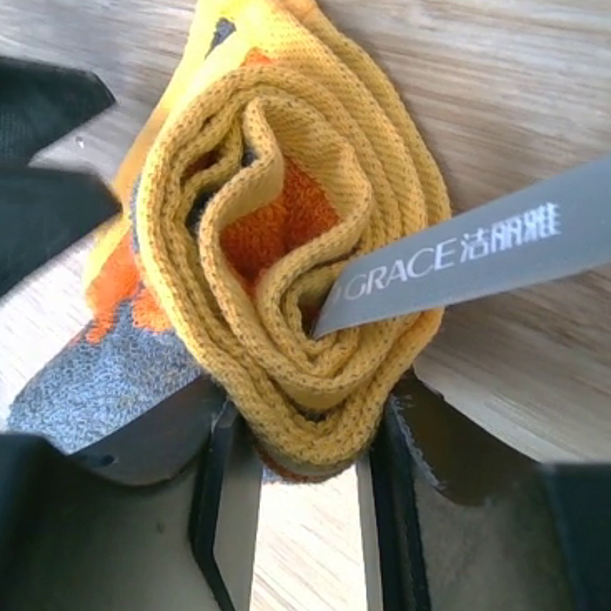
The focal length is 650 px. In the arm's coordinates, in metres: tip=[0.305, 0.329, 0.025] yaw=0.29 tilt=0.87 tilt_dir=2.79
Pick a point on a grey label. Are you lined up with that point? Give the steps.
Grey label: at (570, 225)
Going straight down, the gripper lands at: (342, 329)
Gap right in the image ≈ 0.066 m
Gap up in the image ≈ 0.052 m
Image right, in the arm's axes = (cos(yaw), sin(yaw)) = (cos(0.29), sin(0.29)) = (0.958, 0.286)
Image up, in the arm's axes = (-sin(yaw), cos(yaw)) = (-0.286, 0.958)
Move = gap right * image right + gap up * image up = 0.066 * (0.958, 0.286) + 0.052 * (-0.286, 0.958) = (0.048, 0.069) m
Goal = tip + move = (0.305, 0.329) + (0.048, 0.069) = (0.353, 0.398) m
Length of the move = sqrt(0.048^2 + 0.069^2) = 0.084 m
Lined up (within 0.02 m)? 0.084 >= 0.02, so no
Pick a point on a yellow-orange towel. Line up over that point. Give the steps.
Yellow-orange towel: at (280, 160)
Going straight down, the gripper lands at: (342, 329)
Gap right in the image ≈ 0.009 m (as if seen from straight overhead; perspective puts the point's pixel left of the landing spot)
Gap up in the image ≈ 0.047 m
Image right, in the arm's axes = (cos(yaw), sin(yaw)) = (cos(0.29), sin(0.29)) = (0.958, 0.286)
Image up, in the arm's axes = (-sin(yaw), cos(yaw)) = (-0.286, 0.958)
Move = gap right * image right + gap up * image up = 0.009 * (0.958, 0.286) + 0.047 * (-0.286, 0.958) = (-0.005, 0.048) m
Goal = tip + move = (0.305, 0.329) + (-0.005, 0.048) = (0.300, 0.377) m
Length of the move = sqrt((-0.005)^2 + 0.048^2) = 0.048 m
Lined up before the move (within 0.02 m)? 0.048 >= 0.02, so no
